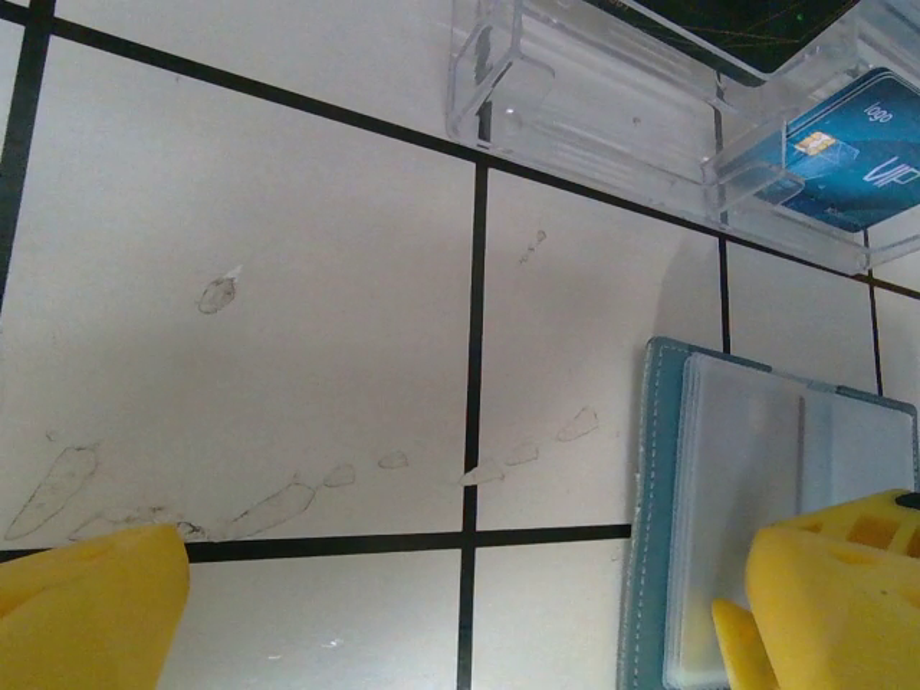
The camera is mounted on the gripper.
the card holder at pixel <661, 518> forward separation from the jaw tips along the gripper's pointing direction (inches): 2
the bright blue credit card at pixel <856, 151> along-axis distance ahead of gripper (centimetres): 13
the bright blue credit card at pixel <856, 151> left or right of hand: right
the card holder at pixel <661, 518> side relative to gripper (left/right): right
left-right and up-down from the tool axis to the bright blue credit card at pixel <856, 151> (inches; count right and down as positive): (5, -2)
